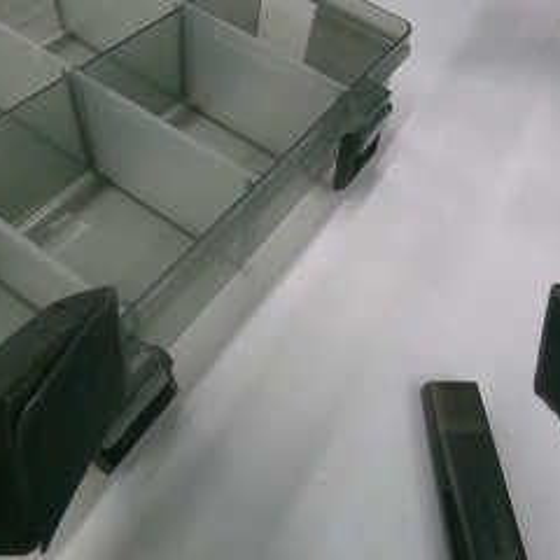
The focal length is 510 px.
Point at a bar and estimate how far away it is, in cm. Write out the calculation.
Location: (472, 479)
Endpoints: (435, 479), (501, 465)
Span in pixels = √((501 − 435)² + (479 − 465)²) = 67 px
Real span ≈ 1.8 cm
Distance from the camera = focal length × real span / span in pixels = 510 × 1.8 / 67 = 13.7 cm
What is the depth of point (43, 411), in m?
0.064
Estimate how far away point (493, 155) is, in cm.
21.2
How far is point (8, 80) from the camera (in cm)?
16.2
